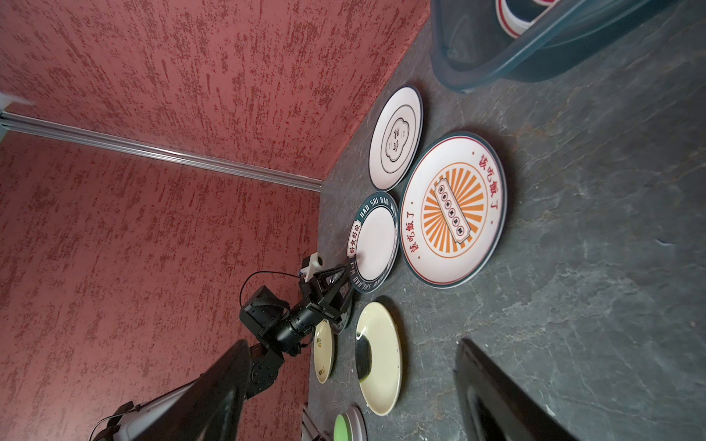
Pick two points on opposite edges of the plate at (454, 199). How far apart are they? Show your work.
True size ≈ 17.6 cm
Edges: (430, 284), (476, 135)
Apparent size = √((476 − 430)² + (284 − 135)²) = 156 px
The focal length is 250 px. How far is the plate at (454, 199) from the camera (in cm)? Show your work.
Depth = focal length × true size ÷ apparent size = 250 × 17.6 ÷ 156 = 28.2 cm
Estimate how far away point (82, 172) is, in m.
0.761
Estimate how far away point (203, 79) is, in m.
0.589
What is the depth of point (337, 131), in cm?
76.3
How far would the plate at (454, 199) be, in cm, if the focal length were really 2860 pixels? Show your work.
Depth = focal length × true size ÷ apparent size = 2860 × 17.6 ÷ 156 = 322.7 cm
